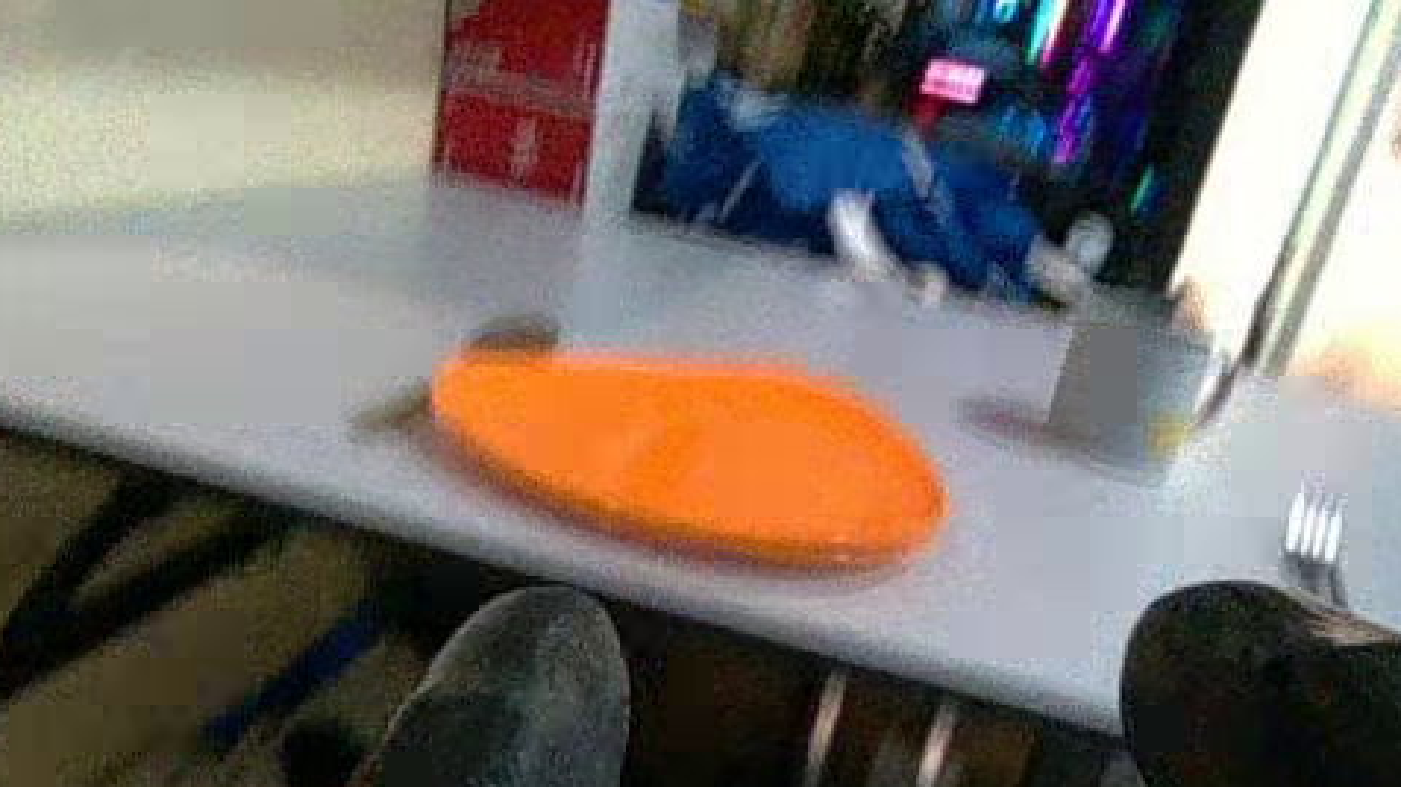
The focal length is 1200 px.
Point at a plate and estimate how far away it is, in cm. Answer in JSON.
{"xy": [685, 444], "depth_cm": 52.4}
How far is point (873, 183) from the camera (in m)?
1.11
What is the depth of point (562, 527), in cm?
43.2
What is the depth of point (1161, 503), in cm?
61.7
